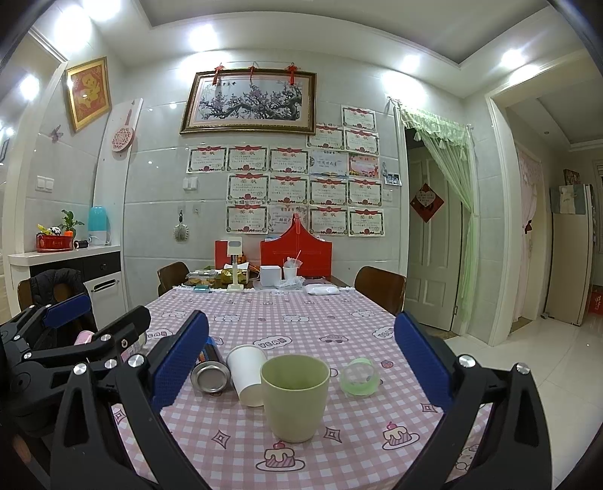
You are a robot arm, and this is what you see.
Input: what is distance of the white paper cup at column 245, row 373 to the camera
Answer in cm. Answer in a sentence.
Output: The white paper cup at column 245, row 373 is at a depth of 29.6 cm.
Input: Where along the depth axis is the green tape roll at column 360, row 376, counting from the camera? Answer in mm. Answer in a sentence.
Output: The green tape roll at column 360, row 376 has a depth from the camera of 325 mm.
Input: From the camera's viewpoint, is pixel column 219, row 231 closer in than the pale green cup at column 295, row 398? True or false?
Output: false
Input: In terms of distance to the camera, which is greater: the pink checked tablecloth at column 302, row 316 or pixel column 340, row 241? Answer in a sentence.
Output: Comparing the pink checked tablecloth at column 302, row 316 with pixel column 340, row 241, the object at greater depth is pixel column 340, row 241.
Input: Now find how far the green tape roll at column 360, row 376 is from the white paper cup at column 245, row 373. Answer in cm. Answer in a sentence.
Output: The straight-line distance between the white paper cup at column 245, row 373 and the green tape roll at column 360, row 376 is 18.0 cm.
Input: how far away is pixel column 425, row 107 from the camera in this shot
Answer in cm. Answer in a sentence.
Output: The distance from the camera to pixel column 425, row 107 is 162.6 cm.
